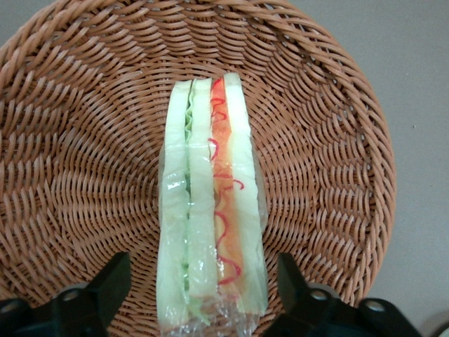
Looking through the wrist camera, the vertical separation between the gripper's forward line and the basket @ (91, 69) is 5 inches up.
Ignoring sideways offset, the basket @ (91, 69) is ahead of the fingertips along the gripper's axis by 2 inches.
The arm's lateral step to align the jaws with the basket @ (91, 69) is 3 inches to the left.
